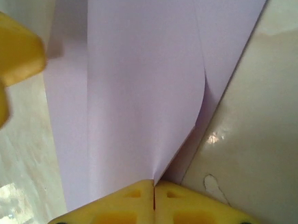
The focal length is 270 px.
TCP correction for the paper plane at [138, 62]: left 1 cm, up 4 cm
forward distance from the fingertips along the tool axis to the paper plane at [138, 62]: 2 cm
